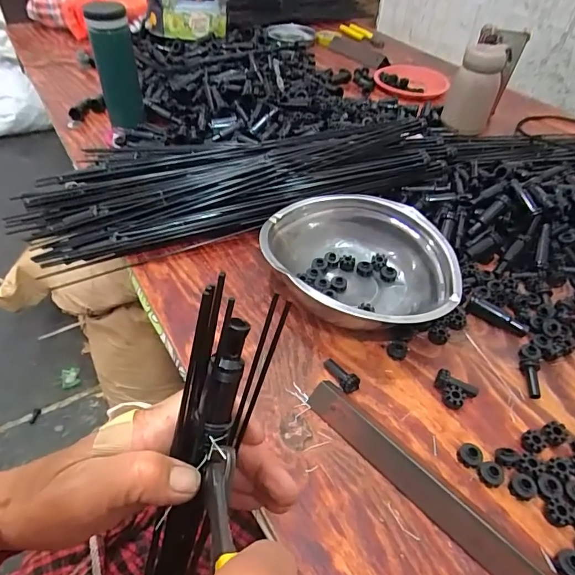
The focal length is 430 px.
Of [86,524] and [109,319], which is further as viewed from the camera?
[109,319]

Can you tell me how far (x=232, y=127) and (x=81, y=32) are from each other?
0.652 metres

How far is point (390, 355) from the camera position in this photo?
17.42 inches

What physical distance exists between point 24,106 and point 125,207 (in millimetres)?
2339

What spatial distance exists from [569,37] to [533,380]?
199.2 cm

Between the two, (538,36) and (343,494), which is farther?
(538,36)

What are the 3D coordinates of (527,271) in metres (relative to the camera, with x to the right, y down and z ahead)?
(0.296, -0.019, 0.532)

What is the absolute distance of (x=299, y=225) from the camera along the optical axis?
0.535m

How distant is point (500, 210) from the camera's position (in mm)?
572

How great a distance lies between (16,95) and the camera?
231.3 cm

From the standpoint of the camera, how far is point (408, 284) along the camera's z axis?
0.512 meters

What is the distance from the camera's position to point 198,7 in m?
1.010

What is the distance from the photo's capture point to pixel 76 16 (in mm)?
1071

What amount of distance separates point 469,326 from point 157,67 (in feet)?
2.643

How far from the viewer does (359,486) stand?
35.0cm

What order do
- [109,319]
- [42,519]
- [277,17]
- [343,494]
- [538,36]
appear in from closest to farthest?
1. [42,519]
2. [343,494]
3. [109,319]
4. [277,17]
5. [538,36]

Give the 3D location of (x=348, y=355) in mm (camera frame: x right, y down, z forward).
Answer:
(62, 70, 439)

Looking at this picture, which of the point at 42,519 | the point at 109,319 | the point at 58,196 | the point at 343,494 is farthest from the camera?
the point at 109,319

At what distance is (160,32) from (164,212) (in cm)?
73.0

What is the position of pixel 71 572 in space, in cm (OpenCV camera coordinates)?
(-19.9, 26.2, 39.6)

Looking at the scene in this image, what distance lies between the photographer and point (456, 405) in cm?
40.0

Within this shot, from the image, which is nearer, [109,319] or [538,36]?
[109,319]

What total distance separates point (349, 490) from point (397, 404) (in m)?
0.095
